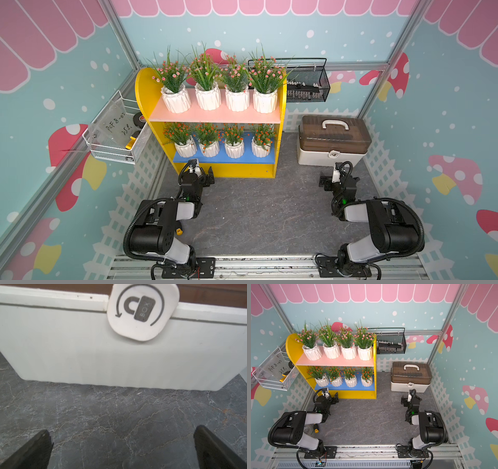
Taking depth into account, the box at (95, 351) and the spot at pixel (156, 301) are 8.2 centimetres apart.
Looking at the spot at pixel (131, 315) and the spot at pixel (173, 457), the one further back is the spot at pixel (173, 457).
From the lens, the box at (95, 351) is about 15.6 centimetres away.
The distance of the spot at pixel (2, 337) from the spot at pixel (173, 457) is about 22.6 centimetres.
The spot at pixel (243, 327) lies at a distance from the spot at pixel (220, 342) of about 2.2 centimetres.
